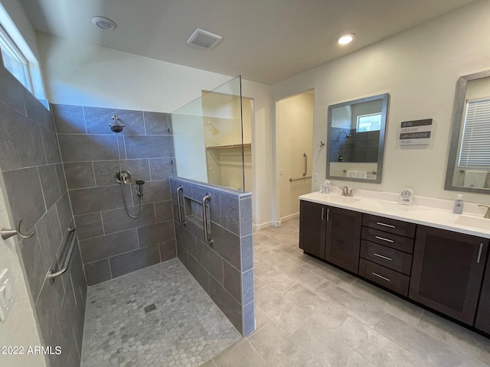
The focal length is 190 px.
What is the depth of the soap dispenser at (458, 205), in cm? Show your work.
Edges: (460, 194), (457, 214)
True span ≈ 18.2 cm
Span in pixels = sqrt((460 - 457)^2 + (214 - 194)^2) = 20 px
Depth = focal length * true span / span in pixels = 190 * 18.2 / 20 = 172.9 cm
